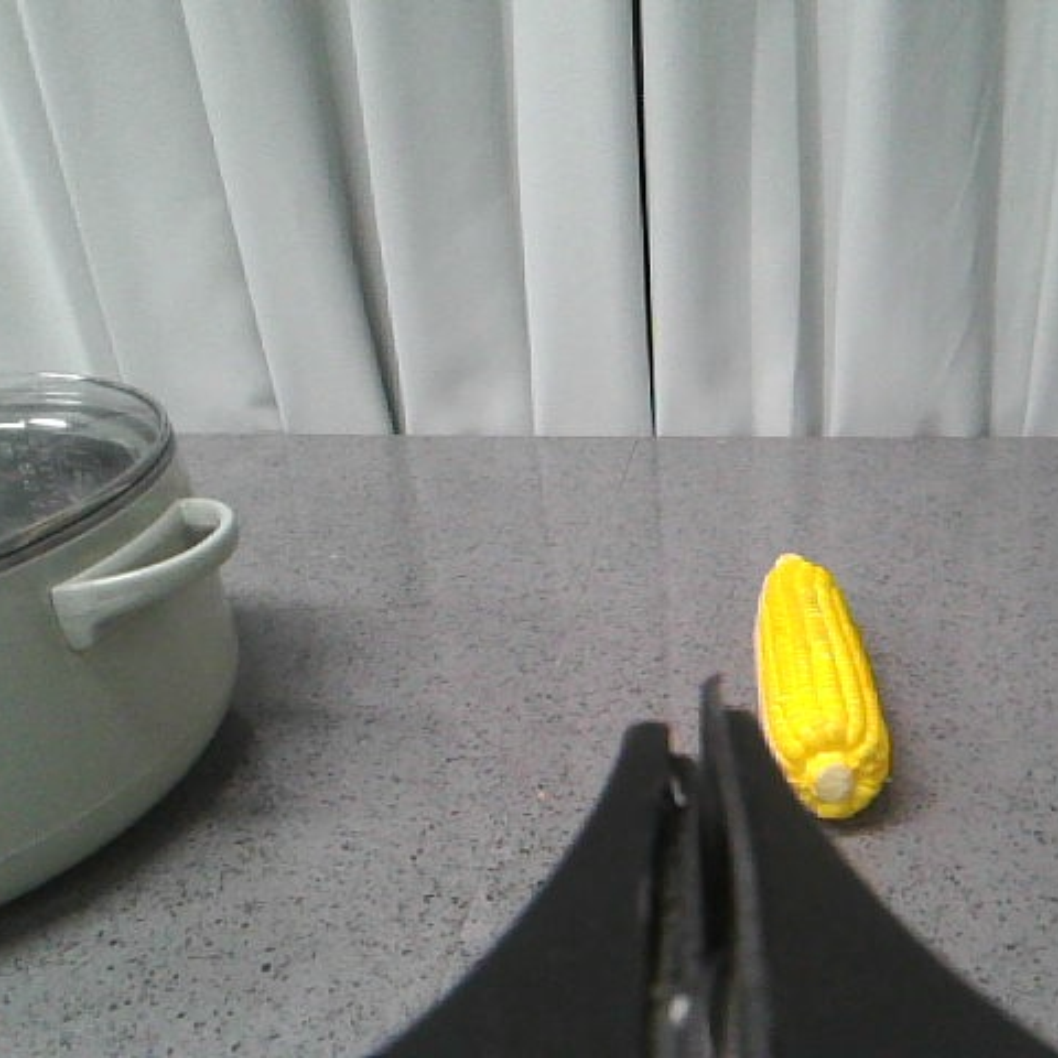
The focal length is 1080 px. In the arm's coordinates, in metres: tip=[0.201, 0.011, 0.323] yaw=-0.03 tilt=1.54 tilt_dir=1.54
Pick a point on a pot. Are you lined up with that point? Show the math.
Pot: pixel (104, 633)
Going straight down, the gripper lands: below the image
Error right in the image ≈ -0.209 m
Error up in the image ≈ 0.236 m
Image right, in the arm's axes = (cos(yaw), sin(yaw)) = (cos(-0.03), sin(-0.03)) = (1.000, -0.030)
Image up, in the arm's axes = (-sin(yaw), cos(yaw)) = (0.030, 1.000)
Move = error right · image right + error up · image up = -0.209 · (1.000, -0.030) + 0.236 · (0.030, 1.000) = (-0.202, 0.242) m
Target = tip + move = (0.201, 0.011) + (-0.202, 0.242) = (-0.001, 0.253) m
Distance to move = √((-0.202)² + 0.242²) = 0.315 m
Lined up (within 0.02 m)? 0.315 ≥ 0.02, so no
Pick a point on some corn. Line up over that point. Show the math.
Corn: pixel (821, 710)
Going straight down, the gripper lands: below the image
Error right in the image ≈ 0.038 m
Error up in the image ≈ 0.254 m
Image right, in the arm's axes = (cos(yaw), sin(yaw)) = (cos(-0.03), sin(-0.03)) = (1.000, -0.030)
Image up, in the arm's axes = (-sin(yaw), cos(yaw)) = (0.030, 1.000)
Move = error right · image right + error up · image up = 0.038 · (1.000, -0.030) + 0.254 · (0.030, 1.000) = (0.046, 0.253) m
Target = tip + move = (0.201, 0.011) + (0.046, 0.253) = (0.247, 0.264) m
Distance to move = √(0.046² + 0.253²) = 0.257 m
Lined up already (within 0.02 m)? 0.257 ≥ 0.02, so no
